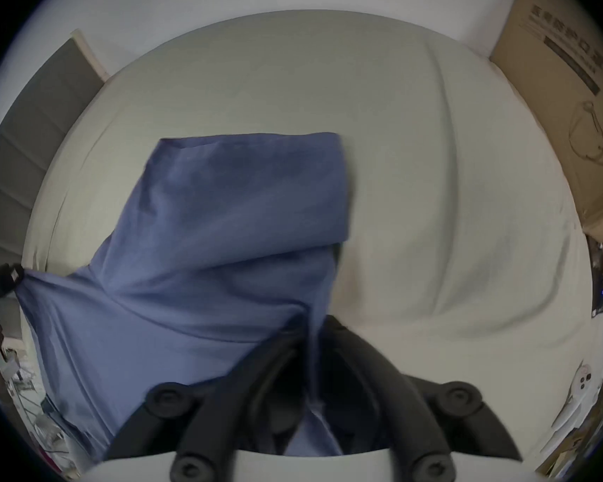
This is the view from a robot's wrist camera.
1. Tell me if the spot at pixel <263, 267> is beyond 7.8 centimetres from the camera.
Yes.
2. Tell me the distance between the spot at pixel <263, 267> and the spot at pixel <425, 272>. Give it in centimetres. Roughly is fine. Don't use digits.
Ten centimetres.
3. The spot at pixel <348, 215> is it farther from camera than the spot at pixel <434, 99>?
No.
4. How far is the spot at pixel <425, 272> from me, looking through this camera? Give it in centimetres. Roughly is fine. Don't use digits.
Eleven centimetres.
5. Work out which of the spot at pixel <259, 183> and the spot at pixel <429, 274> is closer to the camera.
The spot at pixel <429, 274>.
6. The spot at pixel <443, 302> is how far from the camera? Give it in centimetres. Roughly is fine. Don't use digits.
Ten centimetres.
7. So how far is the spot at pixel <348, 215> from the spot at pixel <429, 274>? Give it in centimetres. Roughly is fine. Don't use digits.
Seven centimetres.
8. Can you estimate how far the spot at pixel <259, 183> is from the spot at pixel <434, 99>? Give it in centimetres. Roughly is fine. Don't use digits.
Twenty-one centimetres.
